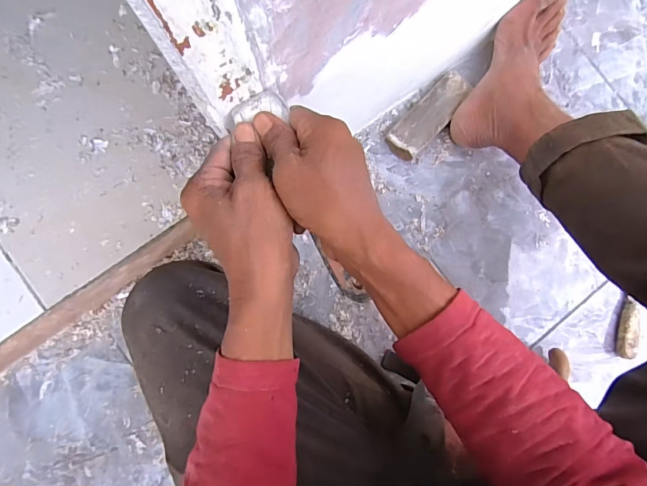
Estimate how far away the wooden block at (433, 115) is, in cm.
59.4
